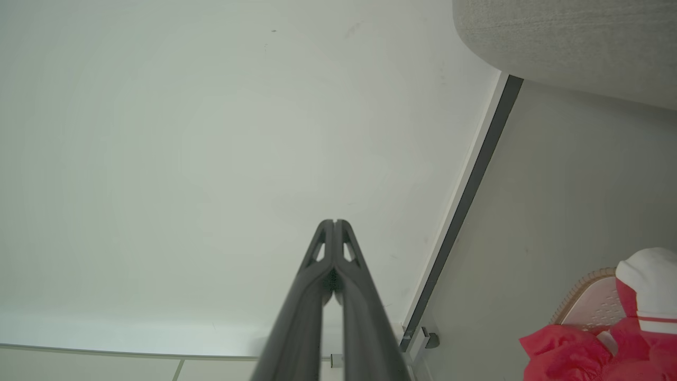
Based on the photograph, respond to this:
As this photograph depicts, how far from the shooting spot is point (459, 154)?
0.717 metres

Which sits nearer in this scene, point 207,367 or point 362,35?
point 362,35

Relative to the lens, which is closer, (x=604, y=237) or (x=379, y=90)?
(x=604, y=237)

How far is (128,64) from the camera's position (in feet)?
1.790

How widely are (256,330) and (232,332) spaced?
96 mm

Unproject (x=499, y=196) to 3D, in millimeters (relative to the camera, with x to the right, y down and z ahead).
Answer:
(437, -42, 694)

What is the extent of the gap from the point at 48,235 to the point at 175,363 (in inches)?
22.23

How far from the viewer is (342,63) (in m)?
0.577

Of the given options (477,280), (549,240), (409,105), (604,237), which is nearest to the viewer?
(604,237)

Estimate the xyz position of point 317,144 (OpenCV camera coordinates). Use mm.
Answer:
(-53, -174, 675)

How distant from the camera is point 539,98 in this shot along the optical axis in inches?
22.65

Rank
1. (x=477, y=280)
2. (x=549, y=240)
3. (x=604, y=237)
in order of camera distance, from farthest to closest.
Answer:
(x=477, y=280), (x=549, y=240), (x=604, y=237)

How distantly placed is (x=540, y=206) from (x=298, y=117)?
23.36 inches

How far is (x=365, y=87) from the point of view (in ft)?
1.991

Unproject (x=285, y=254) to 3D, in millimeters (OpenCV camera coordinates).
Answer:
(-175, 146, 870)

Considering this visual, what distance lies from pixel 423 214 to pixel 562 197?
35.8 cm

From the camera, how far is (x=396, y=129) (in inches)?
26.25

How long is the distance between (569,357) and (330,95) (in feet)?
2.094

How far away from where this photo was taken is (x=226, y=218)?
77.8 cm

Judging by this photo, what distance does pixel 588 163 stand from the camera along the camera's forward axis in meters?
0.464

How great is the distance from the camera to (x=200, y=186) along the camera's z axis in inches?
28.14

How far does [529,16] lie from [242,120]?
578 millimetres

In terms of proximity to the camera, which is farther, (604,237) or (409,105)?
(409,105)
